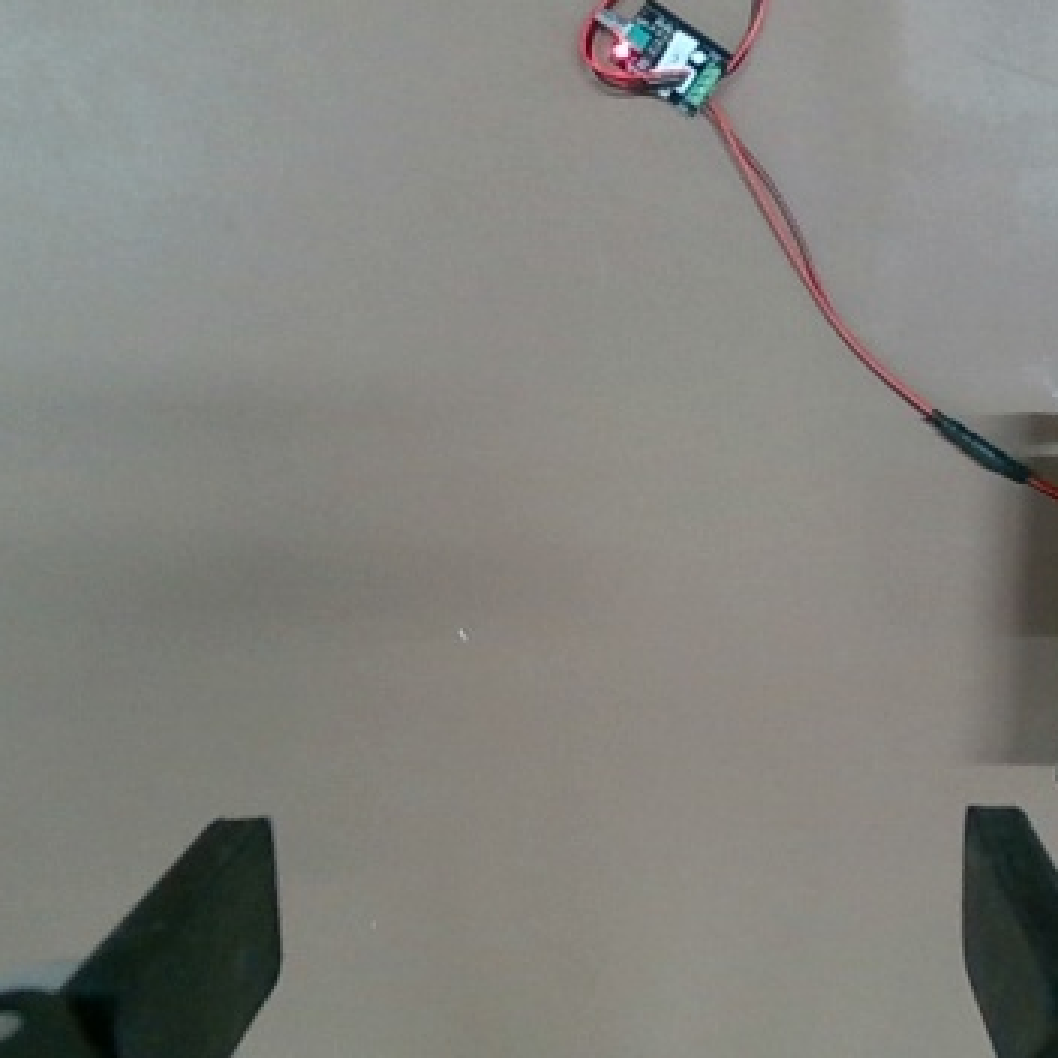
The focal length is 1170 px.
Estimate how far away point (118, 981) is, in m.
0.113
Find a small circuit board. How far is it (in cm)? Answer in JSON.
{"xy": [668, 46], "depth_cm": 55.1}
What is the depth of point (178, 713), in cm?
60.8
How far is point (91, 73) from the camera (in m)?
0.559
